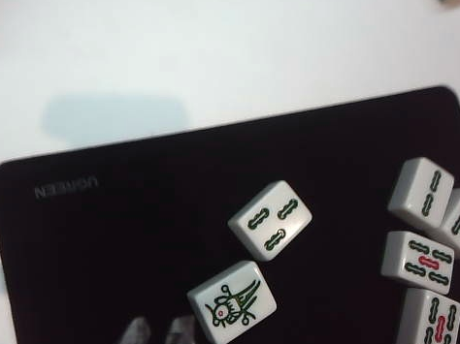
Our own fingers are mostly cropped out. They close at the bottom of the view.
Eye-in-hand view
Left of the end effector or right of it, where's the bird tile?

right

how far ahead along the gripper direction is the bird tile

around 120 mm

